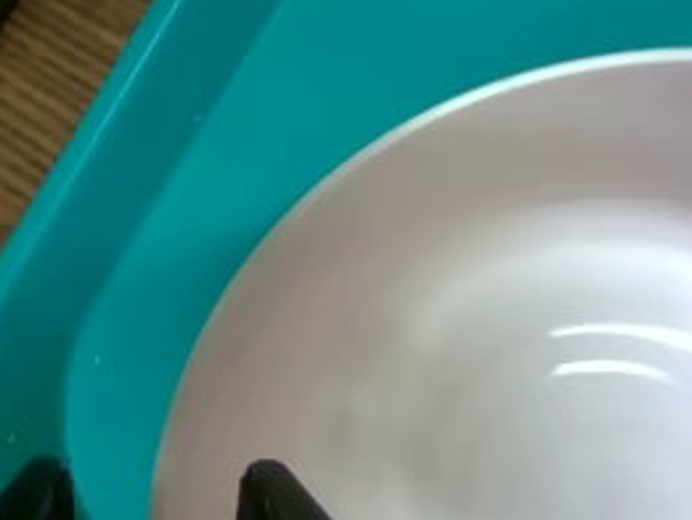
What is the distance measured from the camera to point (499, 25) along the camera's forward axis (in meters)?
0.16

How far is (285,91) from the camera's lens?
0.16 metres

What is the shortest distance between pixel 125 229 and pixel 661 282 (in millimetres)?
87

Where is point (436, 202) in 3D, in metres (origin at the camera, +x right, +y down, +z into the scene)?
(0.012, -0.008, 0.123)

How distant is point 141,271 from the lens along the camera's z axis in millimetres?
157

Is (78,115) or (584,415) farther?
(78,115)

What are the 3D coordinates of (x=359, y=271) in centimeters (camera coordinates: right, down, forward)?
(0.1, 0.2, 12.4)

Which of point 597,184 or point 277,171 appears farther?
point 277,171

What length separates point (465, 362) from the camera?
0.465ft

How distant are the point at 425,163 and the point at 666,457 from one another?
62 millimetres

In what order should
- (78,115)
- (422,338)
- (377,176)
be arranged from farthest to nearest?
(78,115) → (422,338) → (377,176)

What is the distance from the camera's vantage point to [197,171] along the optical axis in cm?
15.8

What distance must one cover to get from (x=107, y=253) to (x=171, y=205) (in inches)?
0.58

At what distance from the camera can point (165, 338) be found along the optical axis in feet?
0.51

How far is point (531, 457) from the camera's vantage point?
144 mm

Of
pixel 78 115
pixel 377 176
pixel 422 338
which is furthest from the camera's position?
pixel 78 115

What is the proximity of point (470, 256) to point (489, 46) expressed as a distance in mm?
43

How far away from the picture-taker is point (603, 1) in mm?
156

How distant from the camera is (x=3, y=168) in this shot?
0.540ft

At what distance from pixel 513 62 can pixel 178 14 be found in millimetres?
58

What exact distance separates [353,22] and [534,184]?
2.02 inches

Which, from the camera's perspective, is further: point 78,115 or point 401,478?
point 78,115

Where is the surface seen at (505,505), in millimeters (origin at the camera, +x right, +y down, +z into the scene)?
(23, 37, 144)
